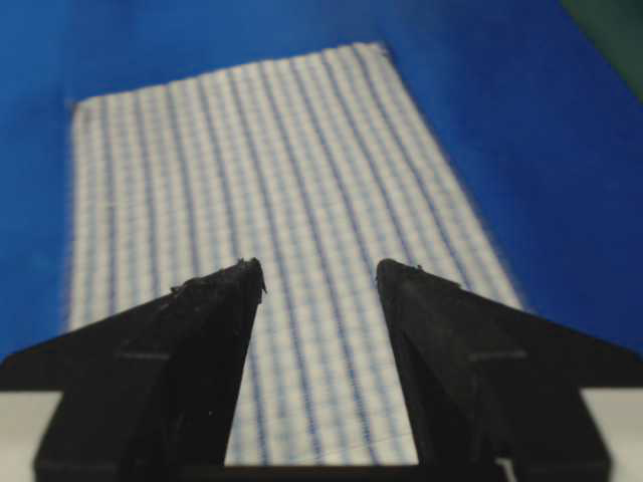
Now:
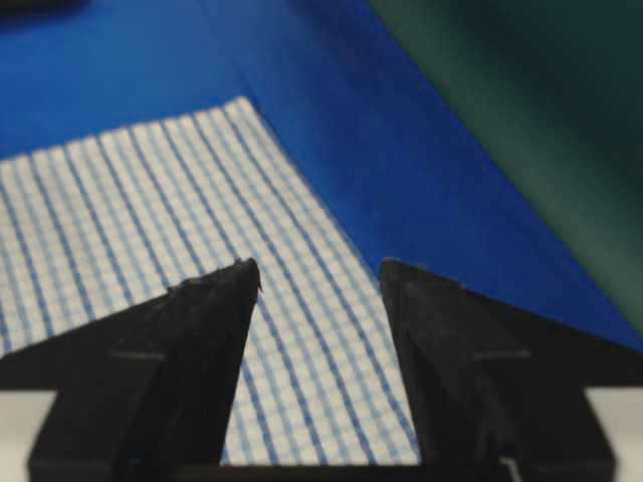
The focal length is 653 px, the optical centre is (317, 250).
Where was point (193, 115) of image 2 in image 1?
[322, 52]
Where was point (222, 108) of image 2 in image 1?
[351, 46]
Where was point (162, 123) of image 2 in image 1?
[290, 60]
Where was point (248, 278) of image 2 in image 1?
on the gripper
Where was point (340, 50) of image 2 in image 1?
out of view
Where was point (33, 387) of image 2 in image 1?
on the gripper
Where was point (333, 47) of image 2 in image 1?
out of view
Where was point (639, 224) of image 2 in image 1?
out of view
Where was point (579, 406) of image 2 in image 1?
on the gripper
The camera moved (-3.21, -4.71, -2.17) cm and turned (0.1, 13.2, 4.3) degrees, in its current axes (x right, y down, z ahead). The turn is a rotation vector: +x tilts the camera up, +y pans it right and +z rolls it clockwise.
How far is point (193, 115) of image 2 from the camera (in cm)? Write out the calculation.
Match in image 1: (322, 52)
Lens distortion: small
Corrected for the turn = (322, 52) rotated by (-0.1, -13.2, -4.3) degrees = (154, 54)
Shift in y = 54 - 115 = -61 px
Pixels from centre = 54 - 250 = -196 px
Depth = (focal length * move down - pixels from centre * move ahead) / shift = (653 * (-4.71) - (-196) * (-2.17)) / (-61) = (-3075.63 - 425.32) / (-61) = -3500.95 / (-61) = 57.4 cm
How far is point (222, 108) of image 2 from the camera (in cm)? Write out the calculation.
Match in image 1: (351, 46)
Lens distortion: small
Corrected for the turn = (351, 46) rotated by (-0.1, -13.2, -4.3) degrees = (184, 47)
Shift in y = 47 - 108 = -61 px
Pixels from centre = 47 - 250 = -203 px
Depth = (focal length * move down - pixels from centre * move ahead) / shift = (653 * (-4.71) - (-203) * (-2.17)) / (-61) = (-3075.63 - 440.51) / (-61) = -3516.14 / (-61) = 57.6 cm
